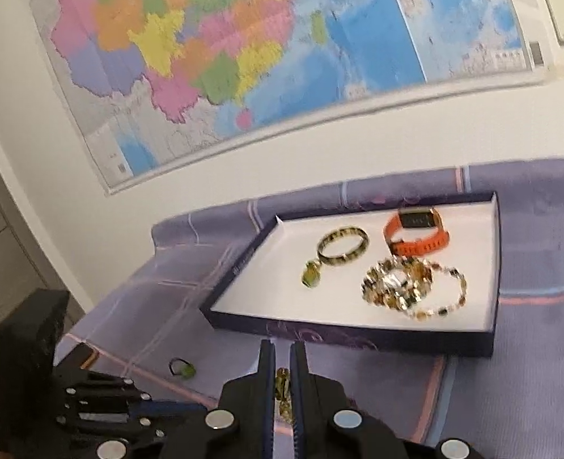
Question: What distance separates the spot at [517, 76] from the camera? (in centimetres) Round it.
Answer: 31cm

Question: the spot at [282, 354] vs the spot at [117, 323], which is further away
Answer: the spot at [117, 323]

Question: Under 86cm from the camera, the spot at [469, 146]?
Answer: yes

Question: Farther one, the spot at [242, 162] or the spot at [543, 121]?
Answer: the spot at [242, 162]

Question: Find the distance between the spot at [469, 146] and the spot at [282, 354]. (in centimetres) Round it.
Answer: 33cm

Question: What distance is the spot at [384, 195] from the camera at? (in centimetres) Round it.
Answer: 45cm

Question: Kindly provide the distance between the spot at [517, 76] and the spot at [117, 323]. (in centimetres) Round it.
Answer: 64cm

